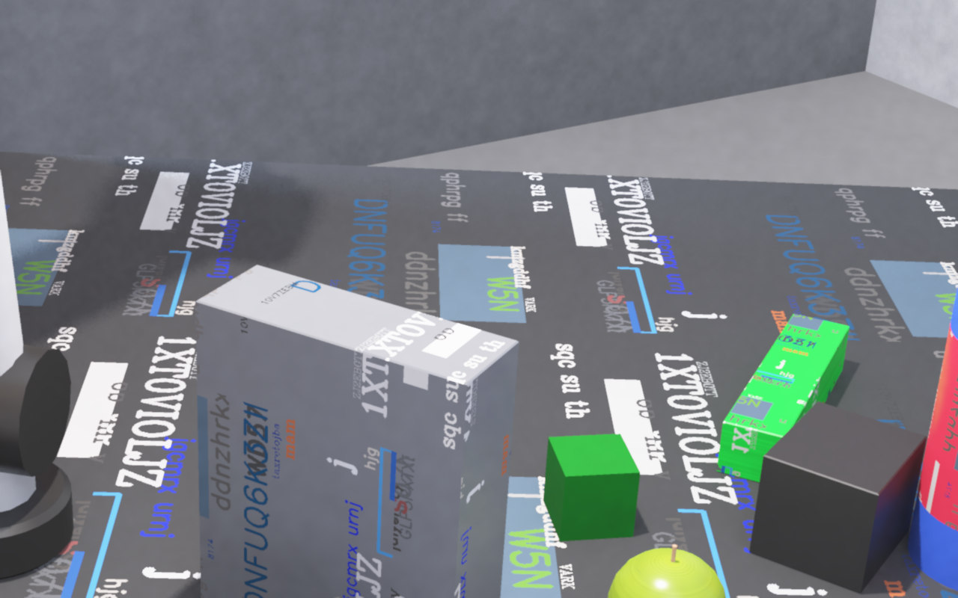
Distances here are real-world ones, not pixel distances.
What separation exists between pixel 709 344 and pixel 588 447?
0.27 m

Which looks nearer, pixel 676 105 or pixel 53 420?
pixel 53 420

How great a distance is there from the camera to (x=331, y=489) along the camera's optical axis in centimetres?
90.2

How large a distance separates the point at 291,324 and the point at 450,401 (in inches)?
3.82

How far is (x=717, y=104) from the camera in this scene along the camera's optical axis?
4.19 metres

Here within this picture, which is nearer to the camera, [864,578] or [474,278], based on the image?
[864,578]

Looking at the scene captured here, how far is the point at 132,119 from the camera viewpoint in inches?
131.32

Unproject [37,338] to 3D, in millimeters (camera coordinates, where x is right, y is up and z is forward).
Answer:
(-325, -30, 1271)

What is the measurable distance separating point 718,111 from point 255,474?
3.34 m

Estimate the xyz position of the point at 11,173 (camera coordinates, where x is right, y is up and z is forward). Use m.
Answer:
(-0.422, 0.114, 1.556)

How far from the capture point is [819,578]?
41.20 inches

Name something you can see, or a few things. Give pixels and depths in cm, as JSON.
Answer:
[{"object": "box", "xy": [781, 392], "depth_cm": 117.6}]

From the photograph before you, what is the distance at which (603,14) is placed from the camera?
3912mm

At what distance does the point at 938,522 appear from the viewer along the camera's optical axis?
1039 mm

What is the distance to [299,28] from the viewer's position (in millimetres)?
3469

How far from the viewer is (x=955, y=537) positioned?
40.62 inches

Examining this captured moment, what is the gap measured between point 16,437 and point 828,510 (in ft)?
1.55

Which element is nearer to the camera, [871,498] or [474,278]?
[871,498]
